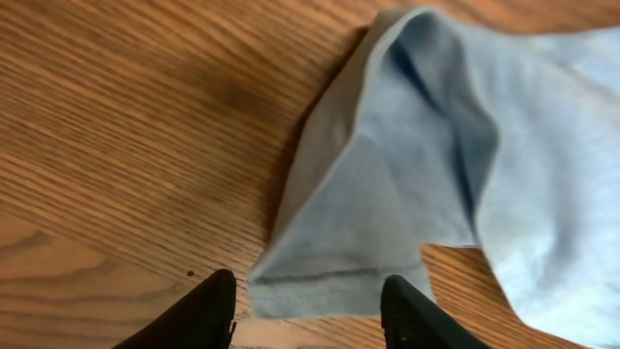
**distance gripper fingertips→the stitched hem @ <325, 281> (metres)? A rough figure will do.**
0.02 m

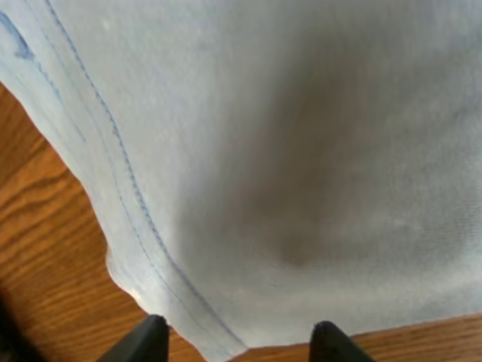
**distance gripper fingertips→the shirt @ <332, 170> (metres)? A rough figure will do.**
0.05 m

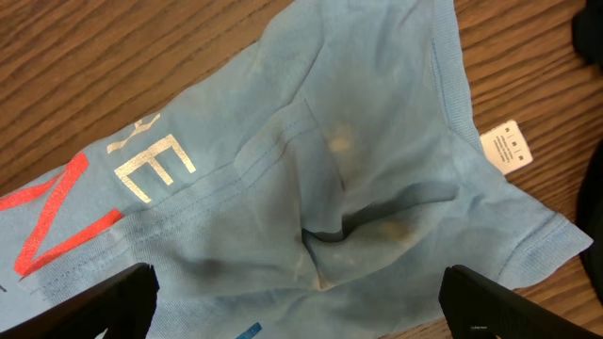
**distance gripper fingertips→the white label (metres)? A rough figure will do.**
0.15 m

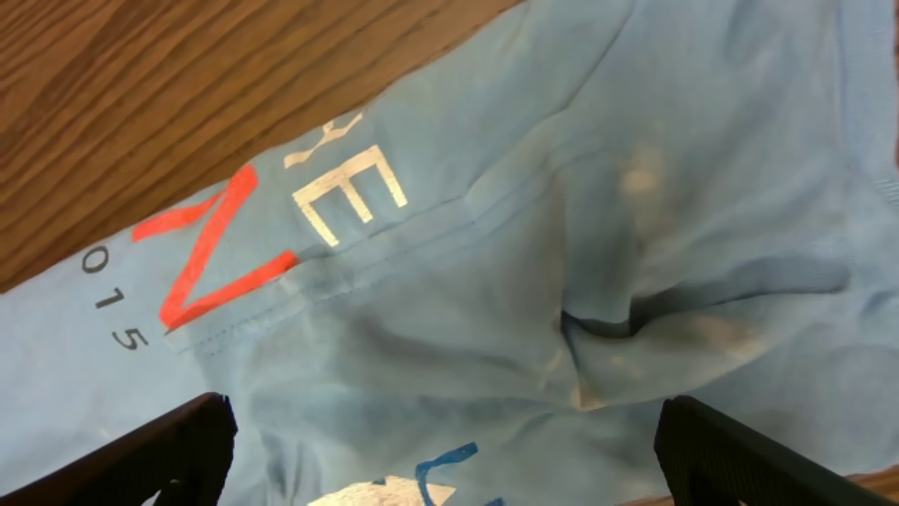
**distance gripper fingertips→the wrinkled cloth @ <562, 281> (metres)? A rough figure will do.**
0.07 m

